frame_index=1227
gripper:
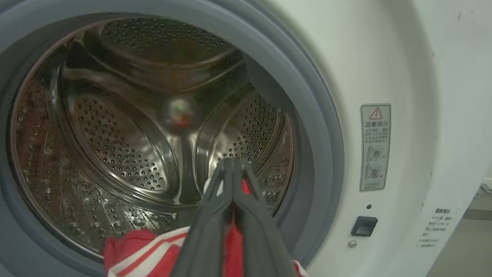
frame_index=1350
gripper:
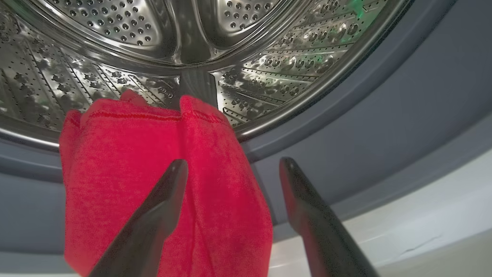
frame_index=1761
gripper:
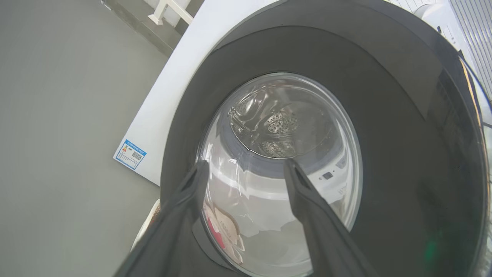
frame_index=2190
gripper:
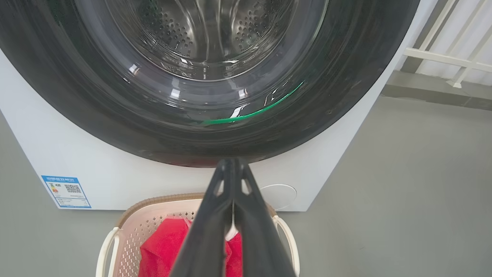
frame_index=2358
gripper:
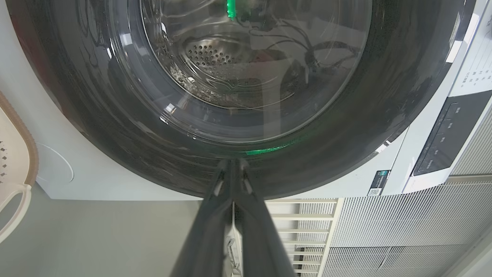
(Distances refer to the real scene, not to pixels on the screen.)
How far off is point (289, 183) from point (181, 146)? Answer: 17.2 centimetres
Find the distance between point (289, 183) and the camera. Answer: 36.1 centimetres
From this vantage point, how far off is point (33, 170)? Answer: 32.9 centimetres
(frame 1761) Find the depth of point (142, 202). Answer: 59.2 centimetres
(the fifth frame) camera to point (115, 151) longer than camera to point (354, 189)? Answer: no
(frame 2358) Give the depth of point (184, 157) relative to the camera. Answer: 35.5 centimetres
